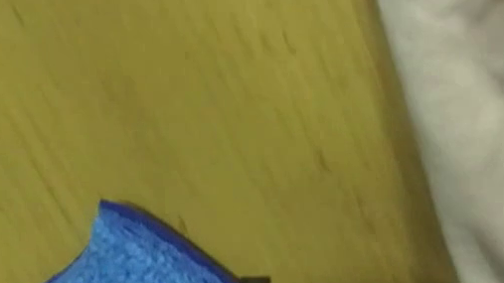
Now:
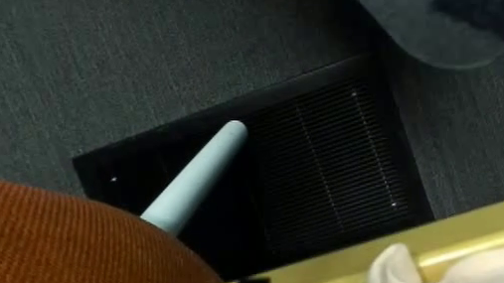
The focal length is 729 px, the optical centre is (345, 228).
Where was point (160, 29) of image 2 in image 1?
out of view
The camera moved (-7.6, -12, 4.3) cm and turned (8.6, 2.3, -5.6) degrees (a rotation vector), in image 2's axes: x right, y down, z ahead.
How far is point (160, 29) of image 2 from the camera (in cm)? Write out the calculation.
Match in image 1: out of view, so can't triangulate
Estimated depth ~ 94.0 cm
